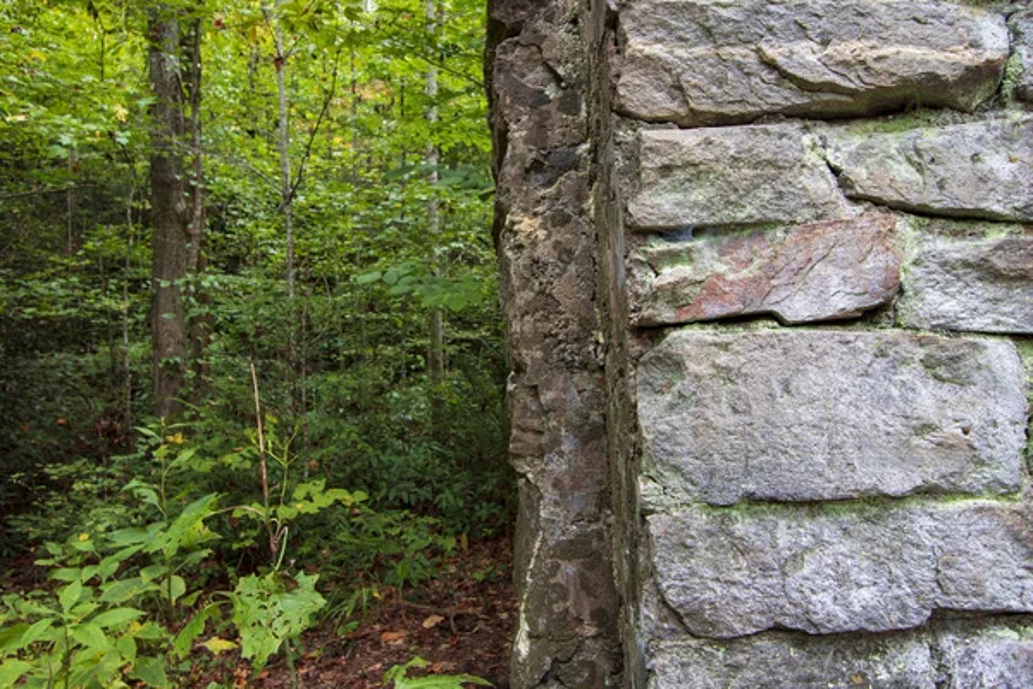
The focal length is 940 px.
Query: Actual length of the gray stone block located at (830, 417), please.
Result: It measures roughly 0.63 m.
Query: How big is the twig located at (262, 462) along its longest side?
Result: Looks like 0.54 m.
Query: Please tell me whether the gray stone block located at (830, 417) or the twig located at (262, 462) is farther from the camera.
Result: The twig is further.
